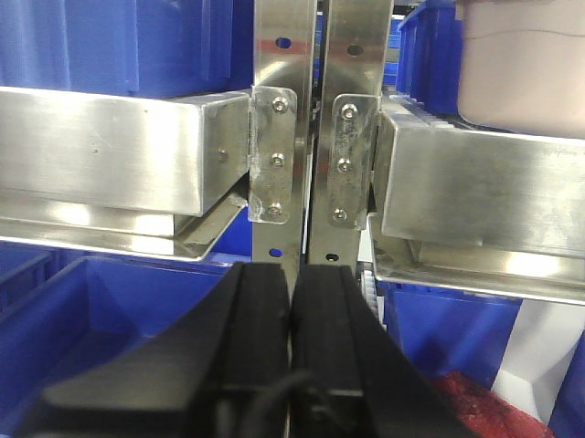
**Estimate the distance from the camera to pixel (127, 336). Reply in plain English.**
Judging by eye, pixel (127, 336) is 91.8 centimeters from the camera.

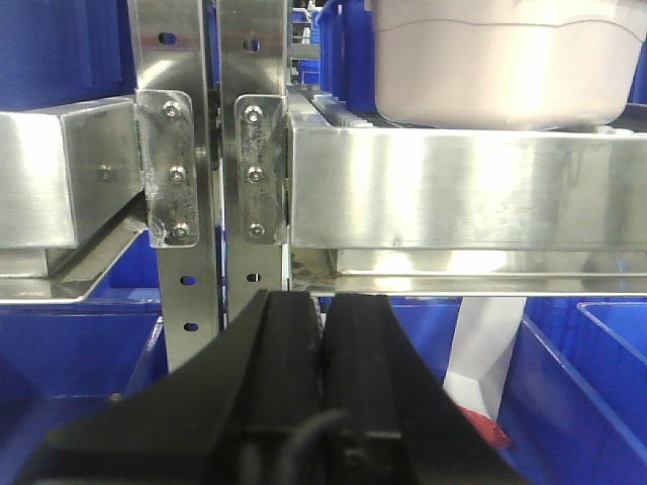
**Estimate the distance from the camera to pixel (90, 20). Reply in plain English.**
Judging by eye, pixel (90, 20) is 53.0 centimeters from the camera.

